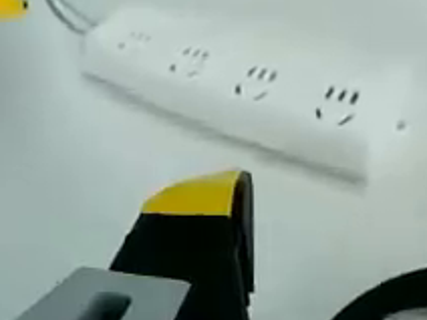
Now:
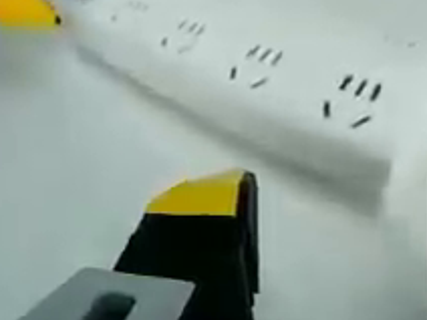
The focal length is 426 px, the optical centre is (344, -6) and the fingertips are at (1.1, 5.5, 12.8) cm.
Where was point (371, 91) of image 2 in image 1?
[350, 98]
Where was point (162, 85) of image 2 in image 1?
[160, 99]
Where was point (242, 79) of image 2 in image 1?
[246, 94]
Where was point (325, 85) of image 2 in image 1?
[314, 95]
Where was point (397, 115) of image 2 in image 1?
[372, 115]
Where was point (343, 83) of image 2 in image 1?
[328, 92]
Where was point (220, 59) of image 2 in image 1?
[222, 78]
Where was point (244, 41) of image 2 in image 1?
[240, 62]
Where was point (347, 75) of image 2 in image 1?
[330, 86]
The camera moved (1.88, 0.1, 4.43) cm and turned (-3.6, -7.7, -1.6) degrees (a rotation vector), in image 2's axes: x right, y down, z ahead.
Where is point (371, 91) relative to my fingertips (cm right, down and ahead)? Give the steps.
In image 1: (350, 98)
Lens distortion: small
Corrected for the turn = (350, 98) rotated by (3.6, 7.7, 1.6) degrees = (405, 72)
Disparity in x = 405 − 371 = 34 px
Pixels from centre = 405 − 344 = 61 px
Depth = (focal length × move right − pixels from centre × move ahead) / disparity = (426 × 1.88 − 61 × 4.43) / 34 = (800.88 − 270.23) / 34 = 530.65 / 34 = 15.6 cm
Right of the camera = (x − centre x) × depth / focal length = (371 − 344) × 15.6 / 426 = 1.0 cm
Down from the camera = (y − centre y) × depth / focal length = (91 − (-6)) × 15.6 / 426 = 3.6 cm
From the fingertips = (right, down, depth) − fingertips = (1.0, 3.6, 15.6) − (1.1, 5.5, 12.8) = (-0.1, -1.9, 2.8) cm
Between the fingers? no
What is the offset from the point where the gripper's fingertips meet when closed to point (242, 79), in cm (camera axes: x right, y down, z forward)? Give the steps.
In image 1: (246, 94)
Lens distortion: small
Corrected for the turn = (246, 94) rotated by (3.6, 7.7, 1.6) degrees = (303, 62)
Disparity in x = 303 − 242 = 61 px
Pixels from centre = 303 − 344 = -41 px
Depth = (focal length × move right − pixels from centre × move ahead) / disparity = (426 × 1.88 − (-41) × 4.43) / 61 = (800.88 − (-181.63)) / 61 = 982.51 / 61 = 16.1 cm
Right of the camera ≈ -4.0 cm
Down from the camera ≈ 3.3 cm
From the fingertips = (right, down, depth) − fingertips = (-4.0, 3.3, 16.1) − (1.1, 5.5, 12.8) = (-5.1, -2.2, 3.3) cm
Between the fingers? no
